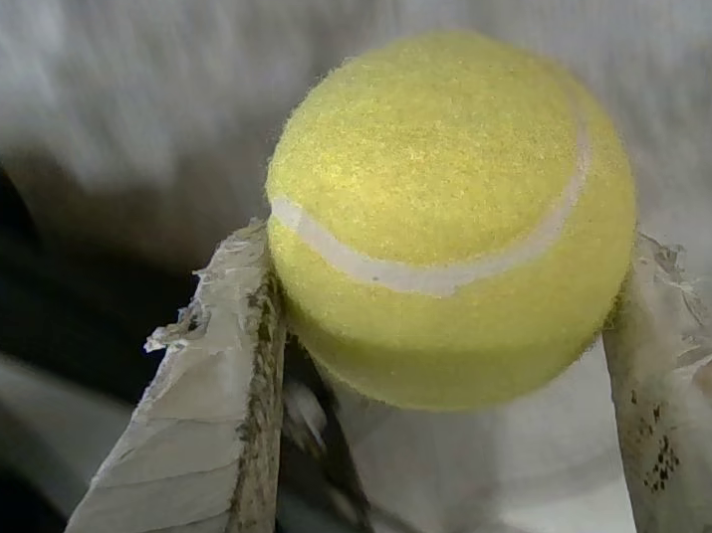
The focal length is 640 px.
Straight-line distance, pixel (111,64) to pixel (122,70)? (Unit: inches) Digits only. 0.3
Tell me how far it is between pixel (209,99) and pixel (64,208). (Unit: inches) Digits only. 6.2
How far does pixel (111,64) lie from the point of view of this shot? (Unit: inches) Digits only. 18.6
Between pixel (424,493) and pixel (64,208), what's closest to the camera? pixel (64,208)
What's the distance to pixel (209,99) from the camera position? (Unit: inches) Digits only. 18.9
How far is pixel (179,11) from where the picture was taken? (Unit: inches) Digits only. 17.8
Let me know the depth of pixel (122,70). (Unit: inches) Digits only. 18.7
